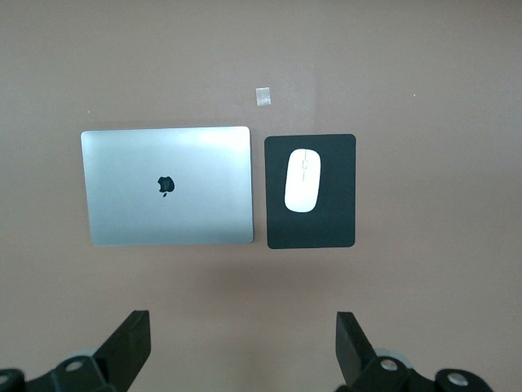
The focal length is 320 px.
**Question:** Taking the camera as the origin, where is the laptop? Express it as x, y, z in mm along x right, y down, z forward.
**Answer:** (-162, -25, 568)

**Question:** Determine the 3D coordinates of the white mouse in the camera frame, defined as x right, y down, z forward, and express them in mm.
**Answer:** (72, -47, 568)

